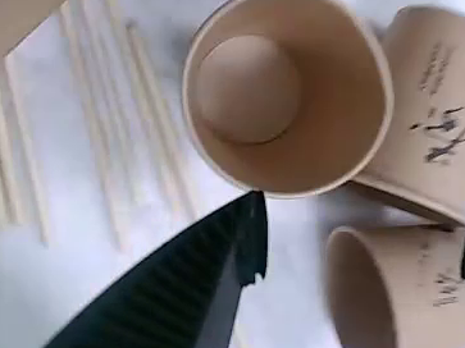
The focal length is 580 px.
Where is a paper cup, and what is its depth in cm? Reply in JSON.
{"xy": [443, 53], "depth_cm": 25.1}
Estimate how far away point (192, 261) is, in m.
0.111
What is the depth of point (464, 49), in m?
0.252
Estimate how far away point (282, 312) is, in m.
0.301
